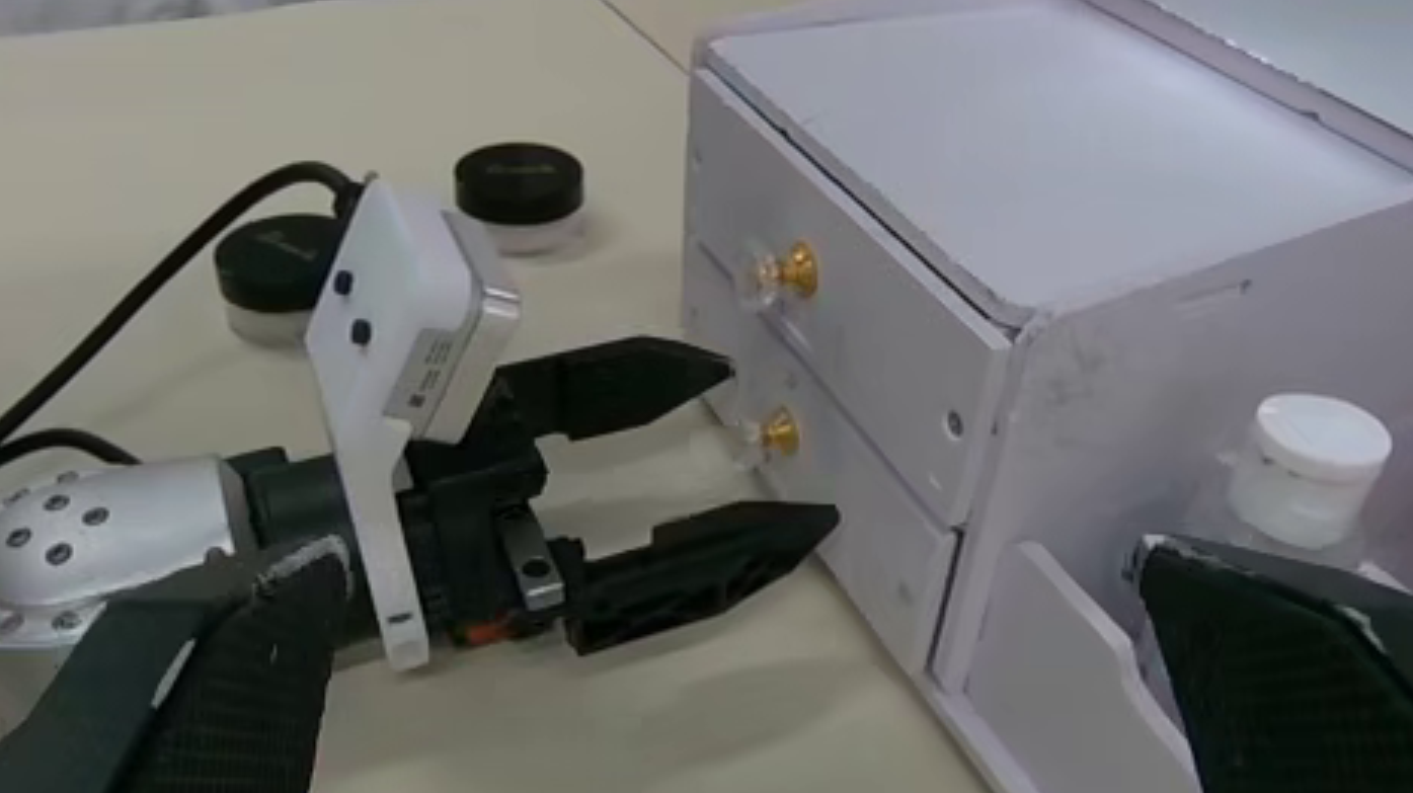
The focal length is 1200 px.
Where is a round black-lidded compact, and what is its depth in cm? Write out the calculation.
Position in the image: (515, 186)
Edge pixels: (457, 199), (584, 199)
Apparent size = 584 - 457 = 127 px
Physical size ≈ 5.0 cm
Depth = focal length · physical size / apparent size = 1200 · 5.0 / 127 = 47.2 cm
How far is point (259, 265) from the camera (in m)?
0.411
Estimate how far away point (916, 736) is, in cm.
29.7
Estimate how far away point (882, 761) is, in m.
0.291
